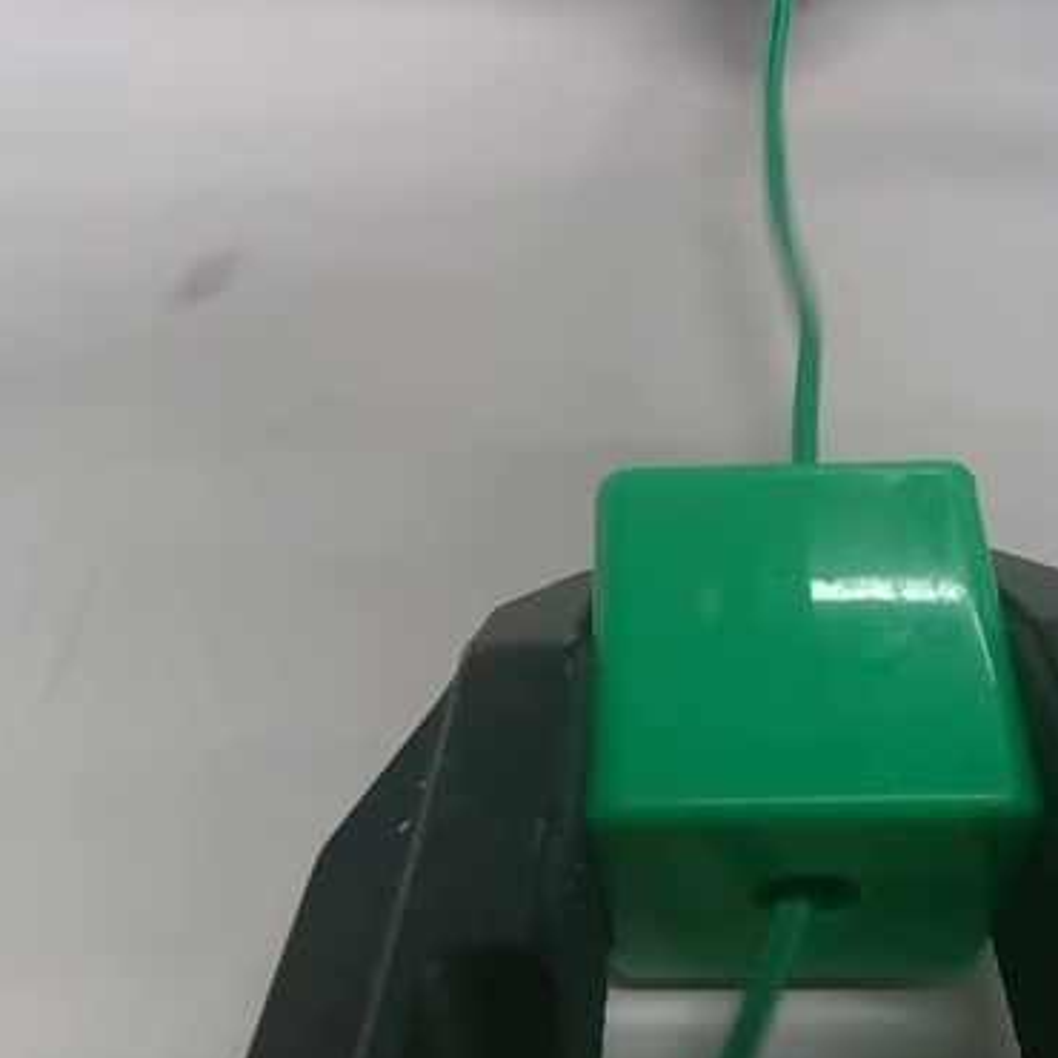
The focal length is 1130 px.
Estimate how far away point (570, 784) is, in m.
0.065
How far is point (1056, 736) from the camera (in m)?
0.069
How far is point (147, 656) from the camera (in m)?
0.101
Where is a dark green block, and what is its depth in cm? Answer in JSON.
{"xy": [810, 681], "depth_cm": 7.4}
